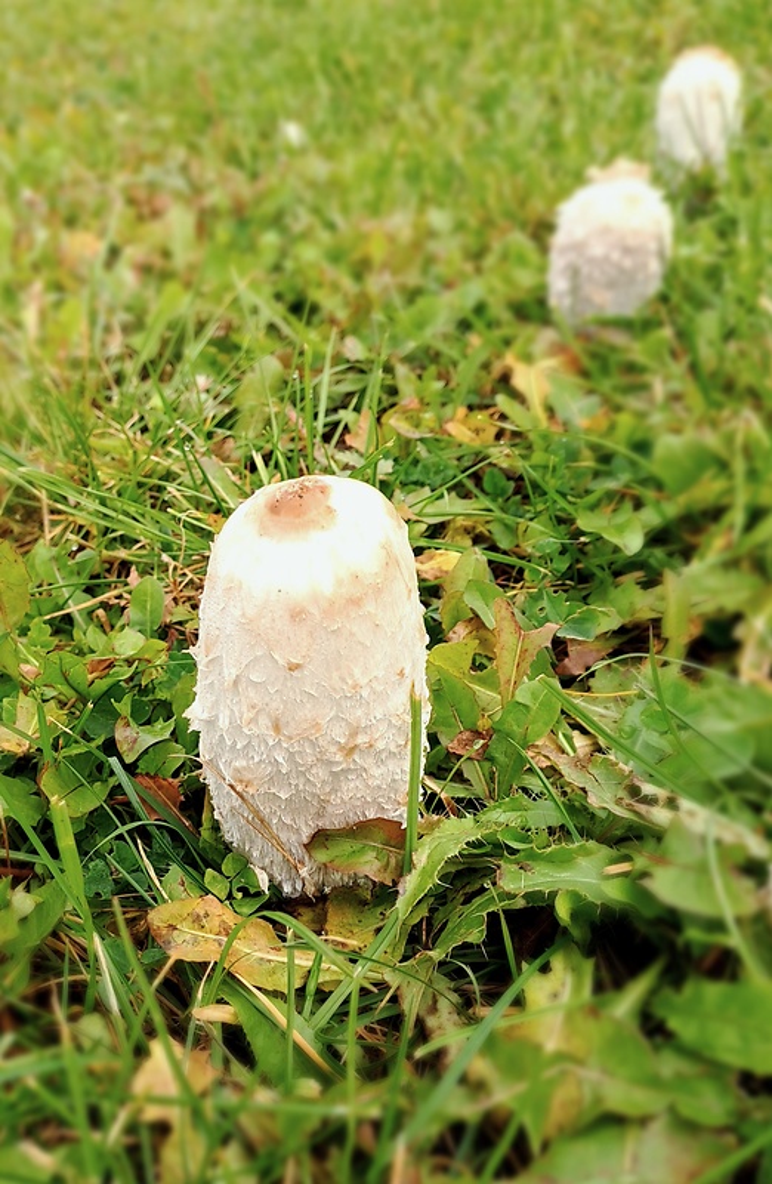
**Question:** How long would a straight line from the yellow leaf near (x=213, y=942) to the white mushroom near (x=308, y=672) be? (in cm) Format: JSON
**Answer:** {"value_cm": 6.6}

**Question:** Looking at this photo, what's the depth of the yellow leaf near (x=213, y=942)? (in cm) Format: JSON
**Answer:** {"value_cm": 31.7}

**Question:** Is the white mushroom near (x=308, y=672) less than 61 cm from the camera? Format: JSON
**Answer:** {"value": true}

**Question:** Which one is farther, camera-wise: pixel (x=543, y=502) or pixel (x=258, y=882)? Format: JSON
**Answer:** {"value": "pixel (x=543, y=502)"}

**Question:** If I'm looking through this camera, how far away is pixel (x=138, y=810)? (in cm) Format: JSON
**Answer:** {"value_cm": 34.3}

